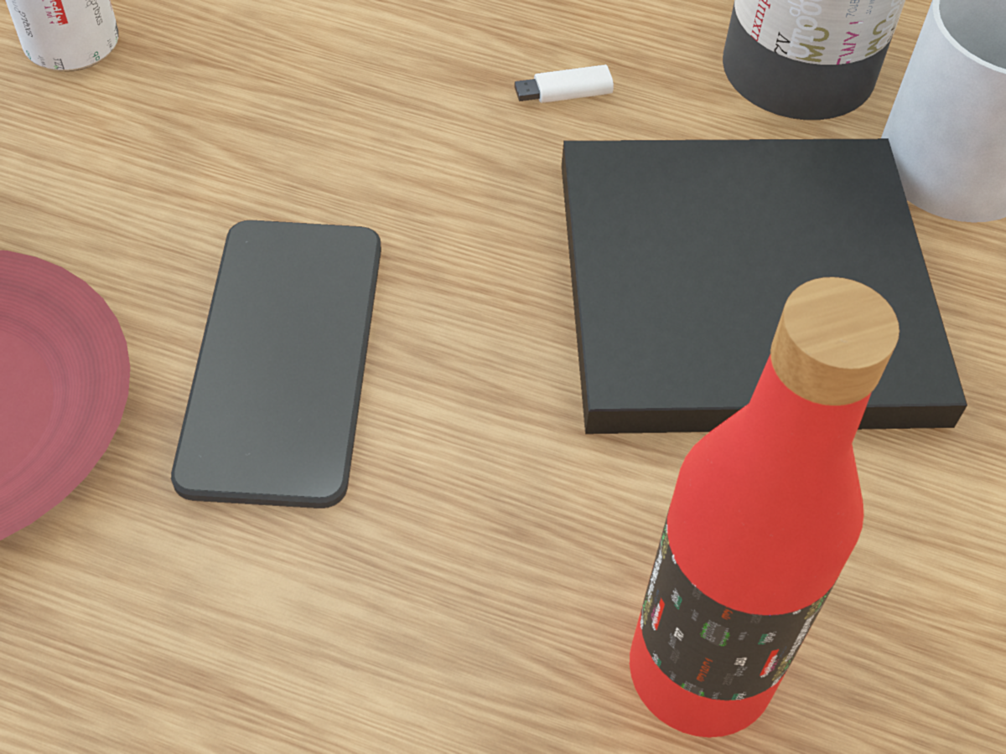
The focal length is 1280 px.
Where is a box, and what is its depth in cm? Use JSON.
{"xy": [728, 271], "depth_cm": 61.8}
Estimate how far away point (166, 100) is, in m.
0.703
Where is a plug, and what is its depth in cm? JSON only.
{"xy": [566, 85], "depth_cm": 70.6}
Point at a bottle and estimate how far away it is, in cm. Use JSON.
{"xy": [763, 519], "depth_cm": 38.1}
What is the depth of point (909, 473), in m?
0.580
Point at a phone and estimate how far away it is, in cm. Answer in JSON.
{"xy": [280, 367], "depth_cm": 59.3}
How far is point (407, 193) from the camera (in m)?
0.669
